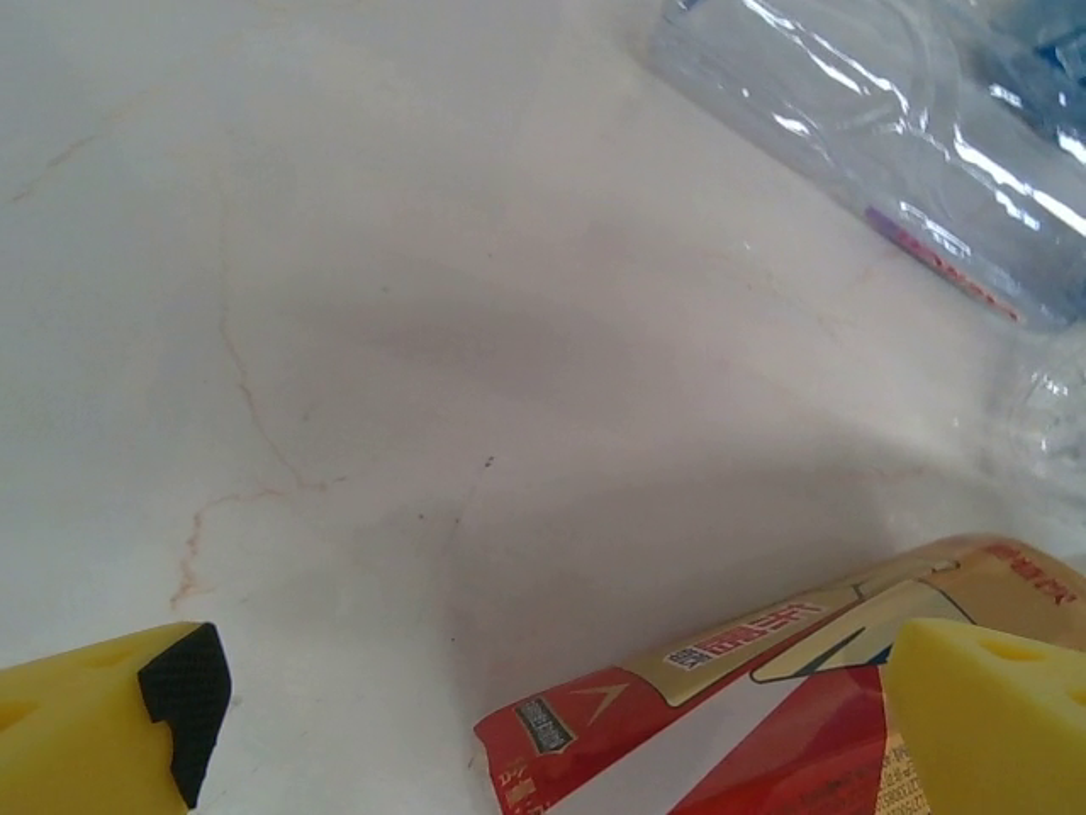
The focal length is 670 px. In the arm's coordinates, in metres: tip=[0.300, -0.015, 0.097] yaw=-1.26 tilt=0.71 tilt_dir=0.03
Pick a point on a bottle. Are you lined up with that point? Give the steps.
Bottle: pixel (918, 109)
Going straight down, the gripper lands at: (483, 615)
Offset right in the image ≈ 0.151 m
Offset up in the image ≈ 0.166 m
Image right, in the arm's axes = (cos(yaw), sin(yaw)) = (cos(-1.26), sin(-1.26)) = (0.306, -0.952)
Image up, in the arm's axes = (-sin(yaw), cos(yaw)) = (0.952, 0.306)
Move = offset right × image right + offset up × image up = 0.151 × (0.306, -0.952) + 0.166 × (0.952, 0.306) = (0.204, -0.093) m
Goal = tip + move = (0.300, -0.015) + (0.204, -0.093) = (0.504, -0.108) m
Length of the move = √(0.204² + (-0.093)²) = 0.224 m
Lined up (within 0.02 m)? 0.224 ≥ 0.02, so no
